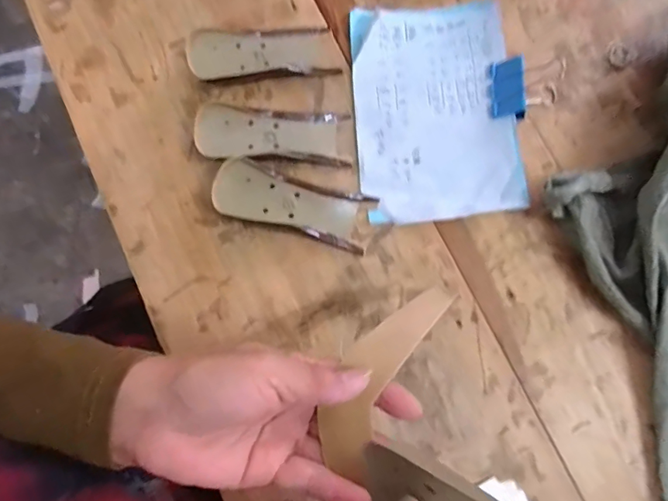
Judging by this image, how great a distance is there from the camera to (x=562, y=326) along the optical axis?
351mm

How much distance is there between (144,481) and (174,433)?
124 mm

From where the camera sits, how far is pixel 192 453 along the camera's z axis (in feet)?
0.73

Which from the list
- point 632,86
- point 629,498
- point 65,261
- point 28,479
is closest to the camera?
point 28,479

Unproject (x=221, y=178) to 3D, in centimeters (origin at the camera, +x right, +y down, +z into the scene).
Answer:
(-8.6, -5.5, 34.0)

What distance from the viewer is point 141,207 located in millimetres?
356

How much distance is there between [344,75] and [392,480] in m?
0.32

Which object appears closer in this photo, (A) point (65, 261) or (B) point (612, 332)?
(B) point (612, 332)

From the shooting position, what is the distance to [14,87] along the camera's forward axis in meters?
1.13

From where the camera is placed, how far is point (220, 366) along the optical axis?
0.22m

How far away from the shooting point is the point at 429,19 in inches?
15.82

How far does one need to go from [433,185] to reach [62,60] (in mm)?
333

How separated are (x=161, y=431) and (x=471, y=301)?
9.56 inches

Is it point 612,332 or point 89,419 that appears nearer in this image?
point 89,419

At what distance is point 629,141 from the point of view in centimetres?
38.4

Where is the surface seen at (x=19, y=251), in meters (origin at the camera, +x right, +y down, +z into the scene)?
(-0.744, 0.002, 1.050)

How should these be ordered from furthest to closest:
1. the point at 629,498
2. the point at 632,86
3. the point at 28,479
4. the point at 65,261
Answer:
the point at 65,261, the point at 632,86, the point at 629,498, the point at 28,479

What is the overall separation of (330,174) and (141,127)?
16.1cm

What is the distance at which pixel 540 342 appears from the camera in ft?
1.14

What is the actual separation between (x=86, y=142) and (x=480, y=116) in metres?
0.33

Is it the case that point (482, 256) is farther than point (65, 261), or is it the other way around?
point (65, 261)

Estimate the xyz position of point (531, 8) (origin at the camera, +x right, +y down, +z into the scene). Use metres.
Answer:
(0.181, -0.222, 0.407)

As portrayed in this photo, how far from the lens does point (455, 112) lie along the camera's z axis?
0.39m
